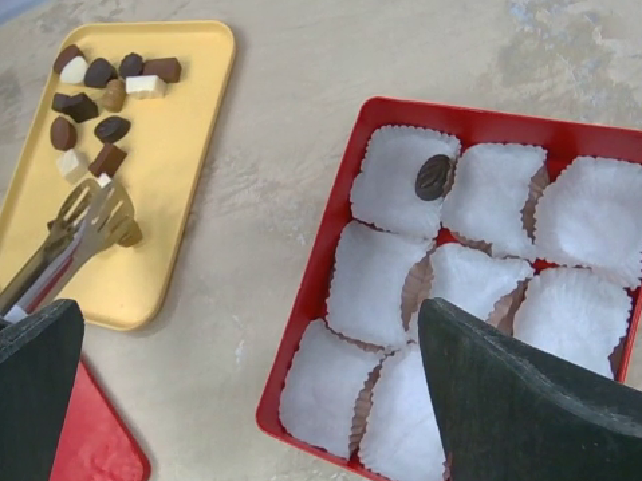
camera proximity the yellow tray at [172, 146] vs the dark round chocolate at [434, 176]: the dark round chocolate
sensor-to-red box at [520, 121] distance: 40.3 centimetres
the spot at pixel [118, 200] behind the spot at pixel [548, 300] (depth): 8.8 centimetres
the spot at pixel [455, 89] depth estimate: 47.5 centimetres
